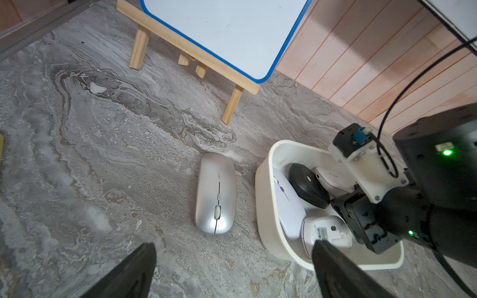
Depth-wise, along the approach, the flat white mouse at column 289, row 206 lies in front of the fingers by 12.9 centimetres.
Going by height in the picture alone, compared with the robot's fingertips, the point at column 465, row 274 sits lower.
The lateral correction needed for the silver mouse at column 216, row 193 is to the left.
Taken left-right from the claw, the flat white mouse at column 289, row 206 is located 8.3 centimetres to the right.
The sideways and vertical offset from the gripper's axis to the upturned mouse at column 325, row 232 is 13.1 centimetres to the right and 11.7 centimetres down.
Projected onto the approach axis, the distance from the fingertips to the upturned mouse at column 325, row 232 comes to 10.4 centimetres.
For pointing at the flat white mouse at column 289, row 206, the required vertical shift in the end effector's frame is down.
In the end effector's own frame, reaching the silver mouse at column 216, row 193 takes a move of 2.3 centimetres to the left, 5.6 centimetres down and 11.2 centimetres forward.
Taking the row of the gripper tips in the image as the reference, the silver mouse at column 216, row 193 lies above it.
